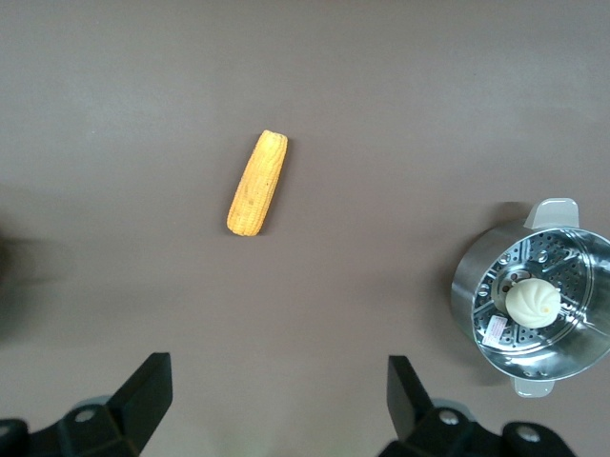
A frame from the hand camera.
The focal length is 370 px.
How far are the spot at pixel 514,379 and the steamer @ 546,349 from each other? -> 105mm
Depth to the steamer @ 546,349, please. -> 611mm
Give me the range from the camera to the spot at pixel 514,379. -> 556mm
Give an estimate of the distance between the spot at pixel 396,221 and the spot at pixel 310,359. -> 272mm
